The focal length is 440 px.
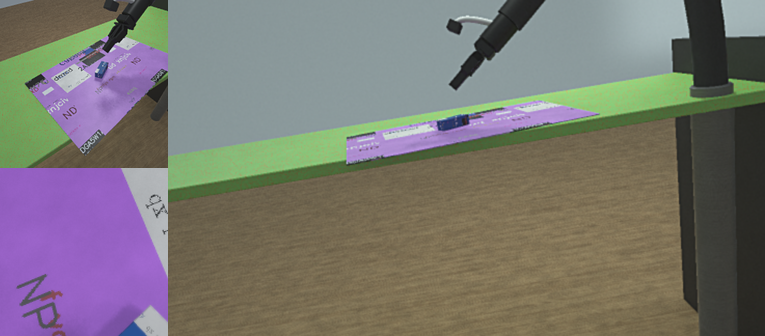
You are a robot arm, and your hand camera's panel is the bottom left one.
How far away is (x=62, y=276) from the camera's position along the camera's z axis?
0.26 meters

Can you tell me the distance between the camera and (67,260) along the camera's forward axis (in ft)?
0.86

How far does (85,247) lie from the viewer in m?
0.26

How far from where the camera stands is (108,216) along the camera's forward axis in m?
0.27
